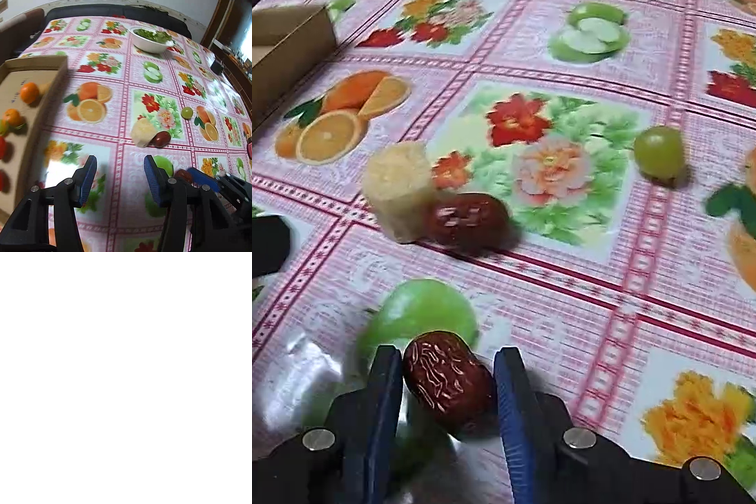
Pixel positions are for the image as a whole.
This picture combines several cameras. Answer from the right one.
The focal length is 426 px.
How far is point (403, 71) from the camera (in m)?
0.26
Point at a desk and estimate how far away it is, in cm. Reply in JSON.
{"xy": [641, 257], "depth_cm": 14.5}
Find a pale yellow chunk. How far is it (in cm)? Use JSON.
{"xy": [400, 188], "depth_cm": 15.8}
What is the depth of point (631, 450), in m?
0.11
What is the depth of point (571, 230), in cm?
15.9
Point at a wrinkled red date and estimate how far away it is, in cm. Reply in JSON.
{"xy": [448, 383], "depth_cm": 11.7}
